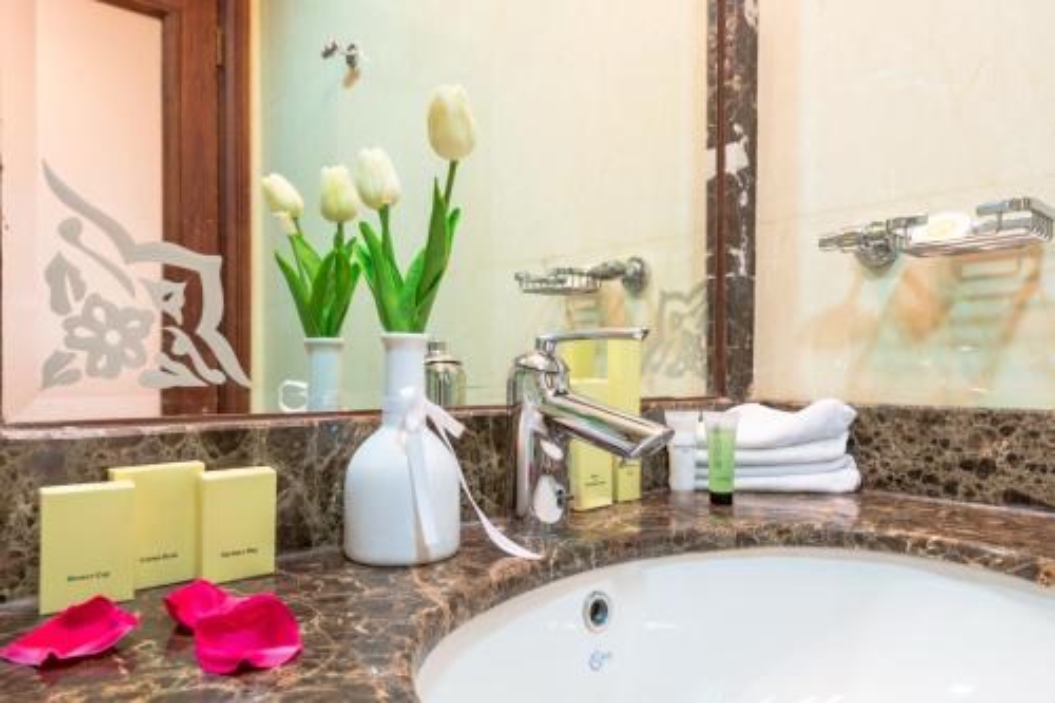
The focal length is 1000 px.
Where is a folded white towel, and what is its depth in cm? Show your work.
Pixel: (798, 482)
Edge pixels: (697, 486), (859, 480)
Size in the image = √((859 - 697)² + (486 - 480)²) = 162 px
Physical size ≈ 14.9 cm
Distance from the camera = focal length · physical size / size in the image = 1000 · 14.9 / 162 = 92.0 cm
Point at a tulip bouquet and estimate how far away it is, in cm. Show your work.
Pixel: (442, 222)
Edge pixels: (387, 330), (446, 87)
Size in the image = √((446 - 387)² + (330 - 87)²) = 250 px
Physical size ≈ 18.3 cm
Distance from the camera = focal length · physical size / size in the image = 1000 · 18.3 / 250 = 73.2 cm
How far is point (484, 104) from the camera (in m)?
0.918
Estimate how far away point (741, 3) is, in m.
1.071
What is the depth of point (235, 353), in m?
0.700
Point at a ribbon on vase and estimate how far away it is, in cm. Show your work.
Pixel: (418, 465)
Edge pixels: (399, 391), (520, 558)
Size in the image = √((520 - 399)² + (558 - 391)²) = 206 px
Physical size ≈ 13.9 cm
Distance from the camera = focal length · physical size / size in the image = 1000 · 13.9 / 206 = 67.5 cm
